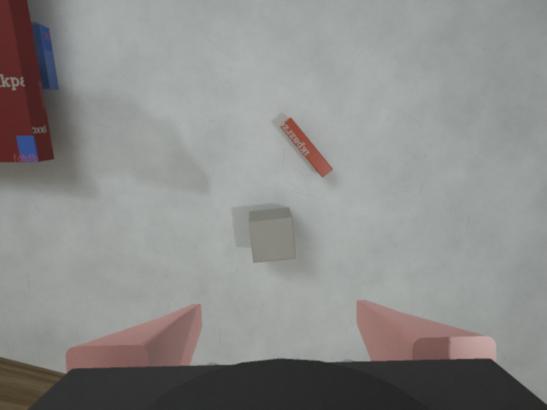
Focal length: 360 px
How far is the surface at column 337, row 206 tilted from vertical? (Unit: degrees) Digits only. 90
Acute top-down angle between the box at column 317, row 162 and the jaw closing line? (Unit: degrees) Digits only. 51
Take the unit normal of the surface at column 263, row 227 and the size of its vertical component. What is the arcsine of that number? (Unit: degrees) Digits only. 90
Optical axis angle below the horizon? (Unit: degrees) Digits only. 76
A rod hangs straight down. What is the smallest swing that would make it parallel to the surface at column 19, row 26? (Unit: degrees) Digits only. 8
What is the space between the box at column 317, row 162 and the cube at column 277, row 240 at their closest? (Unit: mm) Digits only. 41
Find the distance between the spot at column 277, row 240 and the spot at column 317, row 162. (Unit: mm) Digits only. 75
